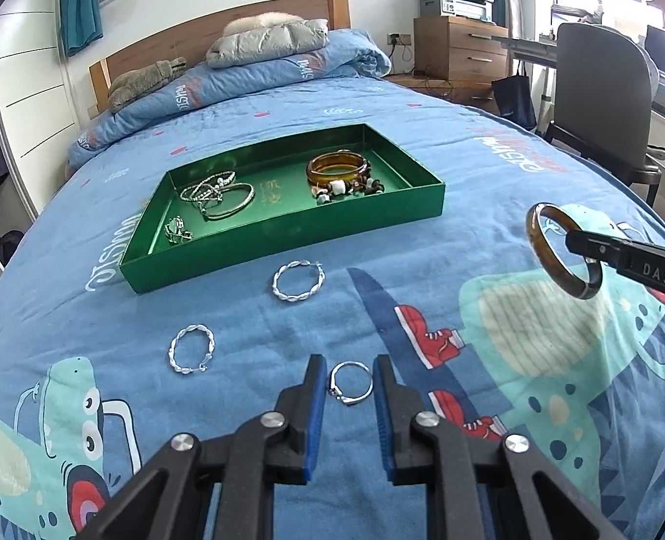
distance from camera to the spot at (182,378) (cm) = 17.6
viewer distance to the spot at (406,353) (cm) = 17.2
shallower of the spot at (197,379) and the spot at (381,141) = spot at (197,379)
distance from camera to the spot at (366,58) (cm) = 113.3
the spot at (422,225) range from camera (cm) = 25.7
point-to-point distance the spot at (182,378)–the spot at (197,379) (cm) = 1.3
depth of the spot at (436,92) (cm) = 140.1
